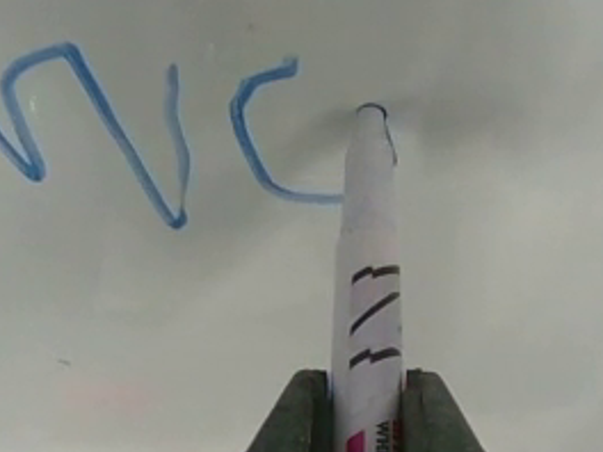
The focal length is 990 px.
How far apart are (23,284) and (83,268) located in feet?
0.05

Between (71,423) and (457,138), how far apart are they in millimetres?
136

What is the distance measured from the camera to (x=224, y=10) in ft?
0.52

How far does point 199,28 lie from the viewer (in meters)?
0.16

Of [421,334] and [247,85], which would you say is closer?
[247,85]

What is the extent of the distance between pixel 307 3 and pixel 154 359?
107 mm

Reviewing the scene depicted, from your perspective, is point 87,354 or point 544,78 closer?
point 544,78

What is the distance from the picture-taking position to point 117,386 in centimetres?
24.4

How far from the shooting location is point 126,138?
0.18m

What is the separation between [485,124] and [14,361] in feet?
0.42

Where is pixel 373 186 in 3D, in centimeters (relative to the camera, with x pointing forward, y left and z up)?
(15.5, -1.1, 0.6)

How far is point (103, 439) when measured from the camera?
0.26 metres

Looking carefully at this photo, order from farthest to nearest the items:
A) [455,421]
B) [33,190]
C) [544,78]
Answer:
[33,190], [544,78], [455,421]

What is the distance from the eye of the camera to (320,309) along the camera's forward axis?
21.5 cm

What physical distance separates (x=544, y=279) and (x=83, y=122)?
3.87 inches

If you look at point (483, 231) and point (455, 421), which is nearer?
point (455, 421)

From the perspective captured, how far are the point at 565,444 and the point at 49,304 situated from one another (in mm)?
136

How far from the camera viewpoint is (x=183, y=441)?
260 millimetres

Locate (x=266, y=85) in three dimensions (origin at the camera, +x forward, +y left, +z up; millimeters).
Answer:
(171, 6, 24)

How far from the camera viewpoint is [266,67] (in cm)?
16.8

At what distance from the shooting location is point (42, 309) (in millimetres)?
222

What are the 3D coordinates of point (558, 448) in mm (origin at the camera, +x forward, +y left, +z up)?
(258, -69, -60)

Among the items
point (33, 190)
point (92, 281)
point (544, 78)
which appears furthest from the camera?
point (92, 281)
